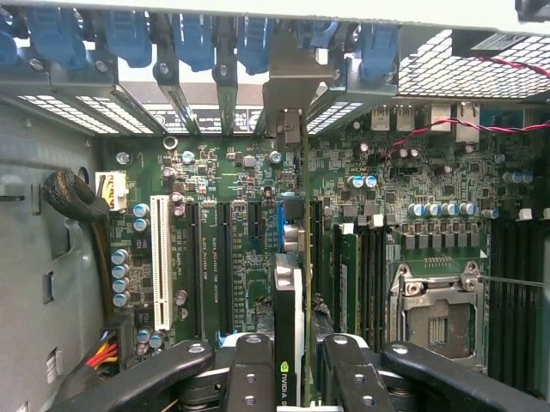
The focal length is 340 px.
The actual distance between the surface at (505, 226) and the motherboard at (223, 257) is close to 0.211 meters.
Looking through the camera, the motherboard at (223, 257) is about 0.228 meters away.
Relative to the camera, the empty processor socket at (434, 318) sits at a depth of 0.251 meters.
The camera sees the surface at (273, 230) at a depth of 0.234 meters.
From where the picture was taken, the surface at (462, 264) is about 0.253 meters away.
